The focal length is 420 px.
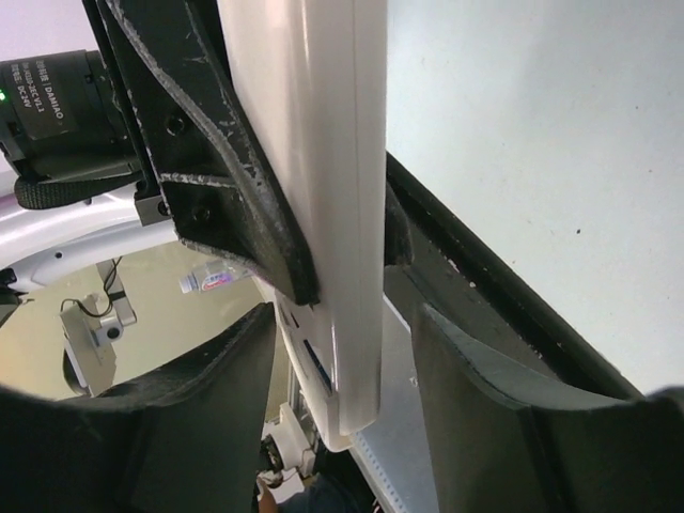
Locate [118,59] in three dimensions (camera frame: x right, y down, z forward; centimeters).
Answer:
(-6.7, -5.9, 12.1)

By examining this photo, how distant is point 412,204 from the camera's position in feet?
1.39

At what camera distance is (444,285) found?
15.68 inches

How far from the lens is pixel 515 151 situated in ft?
0.94

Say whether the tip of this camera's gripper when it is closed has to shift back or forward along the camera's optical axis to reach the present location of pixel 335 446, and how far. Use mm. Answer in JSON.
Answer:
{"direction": "back", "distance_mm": 28}

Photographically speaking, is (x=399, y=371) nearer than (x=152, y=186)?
No

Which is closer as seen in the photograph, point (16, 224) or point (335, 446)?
point (335, 446)

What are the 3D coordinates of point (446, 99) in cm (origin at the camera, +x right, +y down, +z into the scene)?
(7.8, -12.5, 32.6)

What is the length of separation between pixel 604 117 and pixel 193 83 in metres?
0.22

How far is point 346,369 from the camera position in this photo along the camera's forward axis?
0.10m

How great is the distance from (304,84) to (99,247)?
39.3cm

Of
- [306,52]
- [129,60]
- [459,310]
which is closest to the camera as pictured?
[306,52]

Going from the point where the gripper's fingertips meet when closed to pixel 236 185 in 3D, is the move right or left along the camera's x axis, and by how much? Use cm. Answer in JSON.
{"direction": "left", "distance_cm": 2.5}

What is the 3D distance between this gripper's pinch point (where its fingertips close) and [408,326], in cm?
34.2

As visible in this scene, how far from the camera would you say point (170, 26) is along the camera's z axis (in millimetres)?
106

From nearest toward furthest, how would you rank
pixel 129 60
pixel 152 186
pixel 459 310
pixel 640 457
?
pixel 640 457 → pixel 129 60 → pixel 152 186 → pixel 459 310

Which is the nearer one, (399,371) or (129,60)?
(129,60)

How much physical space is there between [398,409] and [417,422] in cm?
4.3

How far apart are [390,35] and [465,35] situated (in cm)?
8.8

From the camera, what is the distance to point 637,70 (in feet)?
0.68

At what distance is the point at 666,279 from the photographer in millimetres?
227

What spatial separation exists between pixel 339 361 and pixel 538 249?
0.24 m

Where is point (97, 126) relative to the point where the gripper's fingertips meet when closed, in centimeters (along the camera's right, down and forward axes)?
(-11.3, -7.8, 4.1)

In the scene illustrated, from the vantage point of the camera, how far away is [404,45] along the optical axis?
13.65 inches

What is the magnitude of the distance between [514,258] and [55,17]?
0.61 meters

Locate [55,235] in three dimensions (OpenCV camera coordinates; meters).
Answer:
(-0.217, -0.018, 0.307)

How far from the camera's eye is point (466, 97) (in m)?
0.31
